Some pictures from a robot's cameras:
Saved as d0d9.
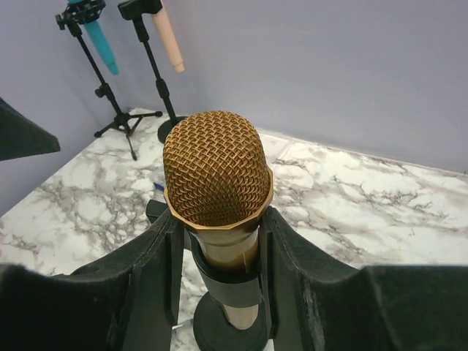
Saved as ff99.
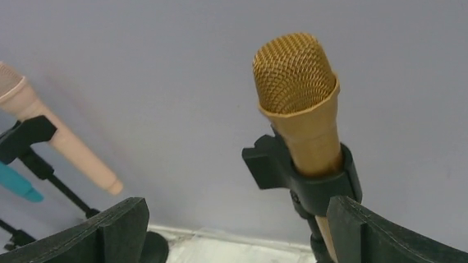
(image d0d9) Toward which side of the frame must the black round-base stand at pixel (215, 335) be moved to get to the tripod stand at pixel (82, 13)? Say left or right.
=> left
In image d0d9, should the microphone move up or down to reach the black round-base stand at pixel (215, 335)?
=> down
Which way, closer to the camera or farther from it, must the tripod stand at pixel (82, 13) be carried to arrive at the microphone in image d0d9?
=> closer
